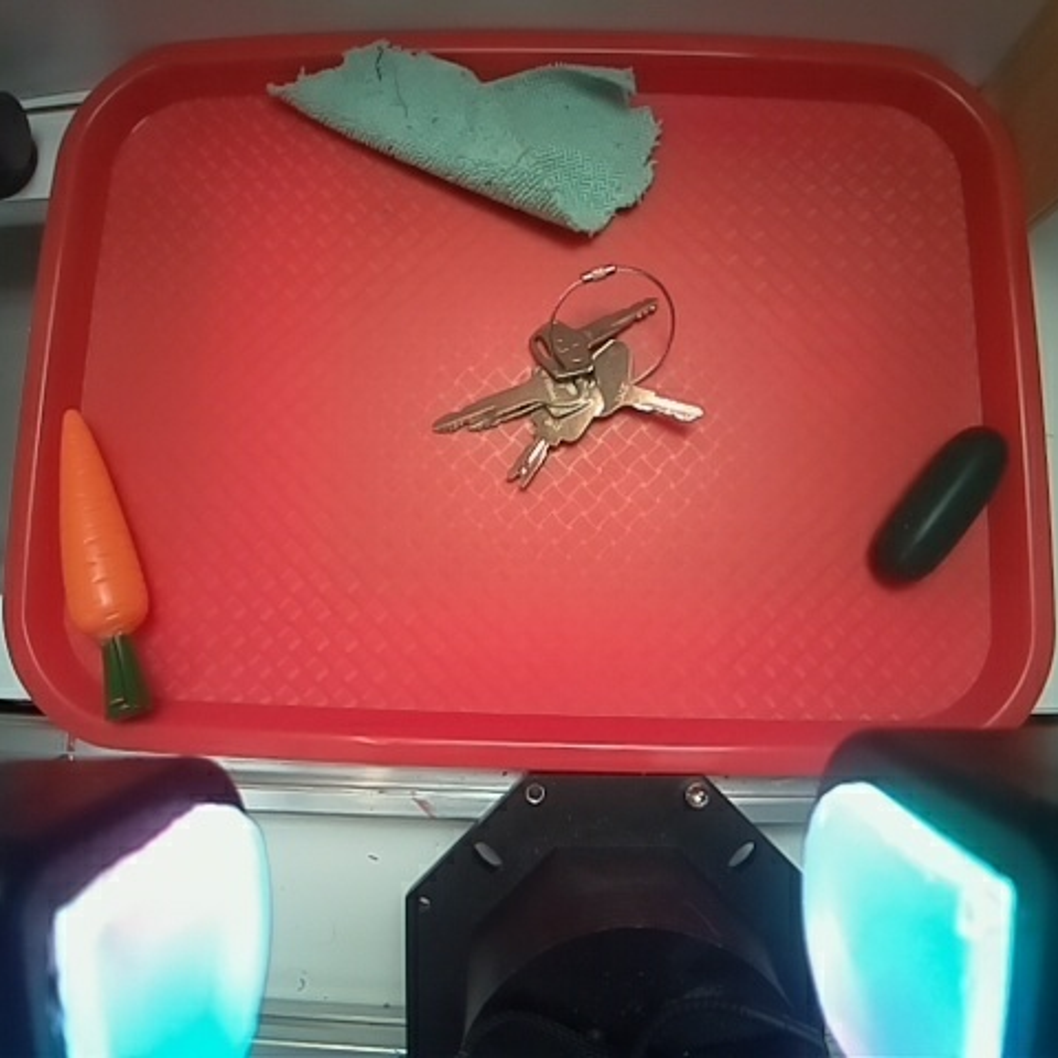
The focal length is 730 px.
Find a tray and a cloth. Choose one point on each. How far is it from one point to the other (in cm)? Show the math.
Tray: at (278, 640), depth ≈ 29.6 cm
Cloth: at (490, 120), depth ≈ 30.2 cm
Gap in the image plane ≈ 23.5 cm
Depth gap = 30.2 − 29.6 = 0.6 cm
Distance = √(gap in the image plane² + depth gap²) = √(23.5² + 0.6²) = 23.5 cm
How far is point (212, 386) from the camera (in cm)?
30.8
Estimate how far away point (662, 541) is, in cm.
29.6
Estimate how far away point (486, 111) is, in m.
0.302
